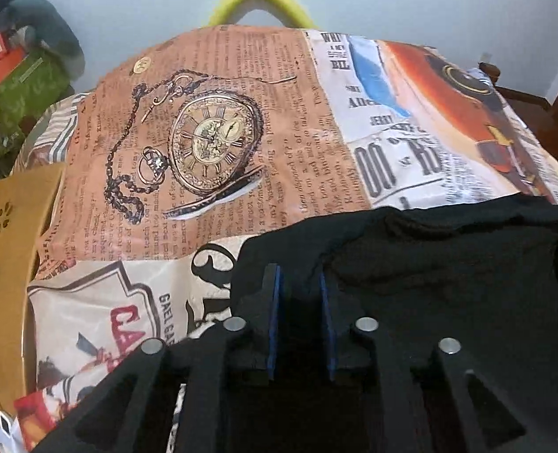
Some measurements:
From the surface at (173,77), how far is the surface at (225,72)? ~0.077 meters
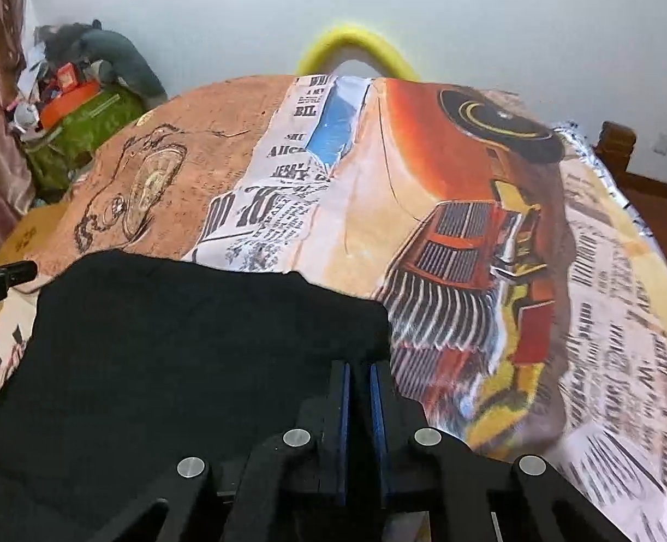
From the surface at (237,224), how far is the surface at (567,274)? ~0.230 meters
